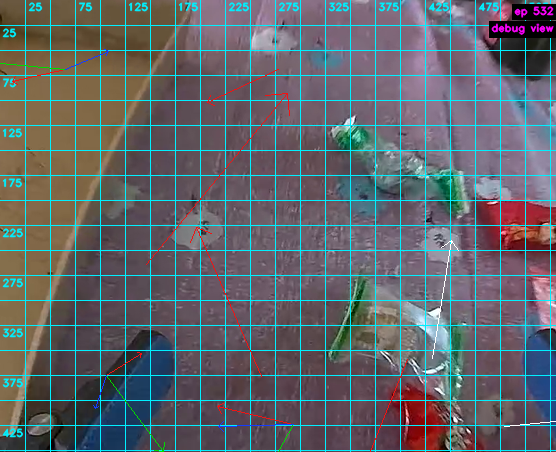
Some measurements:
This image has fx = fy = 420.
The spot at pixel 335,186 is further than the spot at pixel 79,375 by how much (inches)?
2.3 in
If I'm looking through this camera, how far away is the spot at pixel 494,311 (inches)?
6.6 in
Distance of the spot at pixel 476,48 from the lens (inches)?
10.4 in
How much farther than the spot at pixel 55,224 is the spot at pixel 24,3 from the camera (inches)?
1.3 in
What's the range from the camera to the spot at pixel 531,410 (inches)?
5.8 in
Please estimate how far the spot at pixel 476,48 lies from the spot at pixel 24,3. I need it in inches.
11.9 in
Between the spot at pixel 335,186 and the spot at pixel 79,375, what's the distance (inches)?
5.2 in
